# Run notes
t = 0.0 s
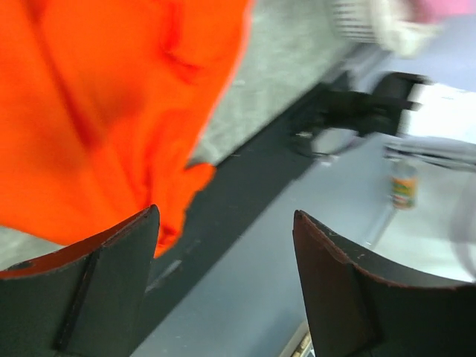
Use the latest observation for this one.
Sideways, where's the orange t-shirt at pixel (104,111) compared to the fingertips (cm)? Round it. 11 cm to the left
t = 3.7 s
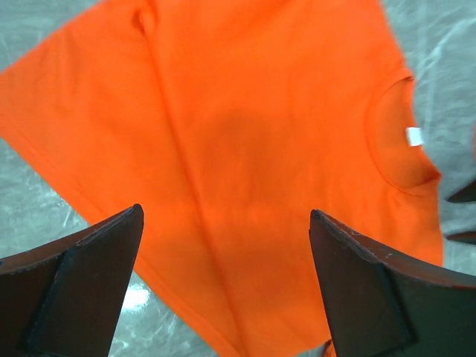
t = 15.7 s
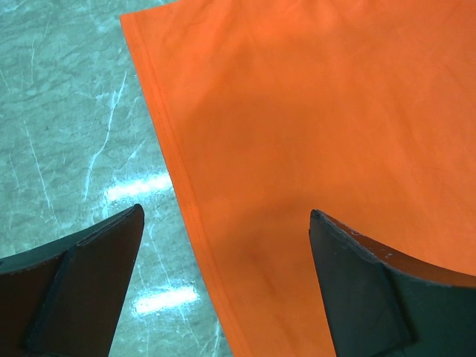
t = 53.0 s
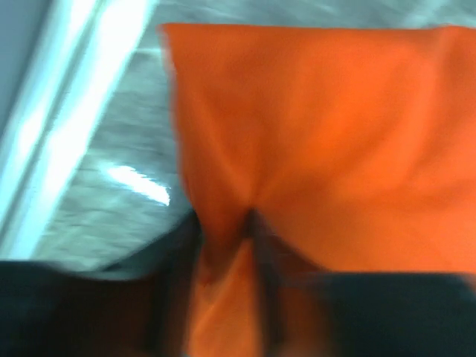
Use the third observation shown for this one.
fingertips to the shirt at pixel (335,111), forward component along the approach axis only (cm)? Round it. 16 cm
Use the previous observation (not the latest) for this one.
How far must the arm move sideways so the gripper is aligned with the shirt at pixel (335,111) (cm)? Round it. 10 cm to the right
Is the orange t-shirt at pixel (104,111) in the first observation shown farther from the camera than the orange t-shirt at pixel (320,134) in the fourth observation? Yes
